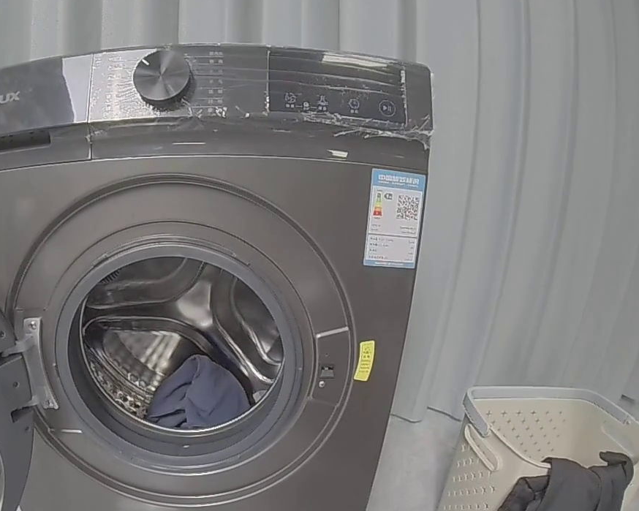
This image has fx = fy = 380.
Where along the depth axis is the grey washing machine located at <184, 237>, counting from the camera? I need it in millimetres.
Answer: 416 mm.
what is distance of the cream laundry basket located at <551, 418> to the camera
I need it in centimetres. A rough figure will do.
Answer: 76 cm.
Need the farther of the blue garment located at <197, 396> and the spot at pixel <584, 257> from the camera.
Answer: The spot at pixel <584, 257>.
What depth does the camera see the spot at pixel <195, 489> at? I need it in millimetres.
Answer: 463 mm.
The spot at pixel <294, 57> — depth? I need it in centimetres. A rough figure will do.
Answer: 41 cm.
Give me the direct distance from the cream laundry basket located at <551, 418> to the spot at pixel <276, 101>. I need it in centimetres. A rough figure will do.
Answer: 85 cm.
